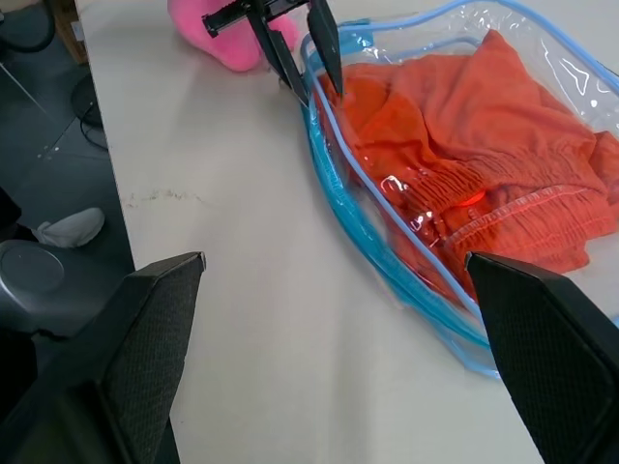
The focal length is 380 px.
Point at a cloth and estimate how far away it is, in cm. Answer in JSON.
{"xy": [478, 157], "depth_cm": 24.0}
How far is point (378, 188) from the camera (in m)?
0.235
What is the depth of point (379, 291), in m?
0.217
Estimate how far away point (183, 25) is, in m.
0.301
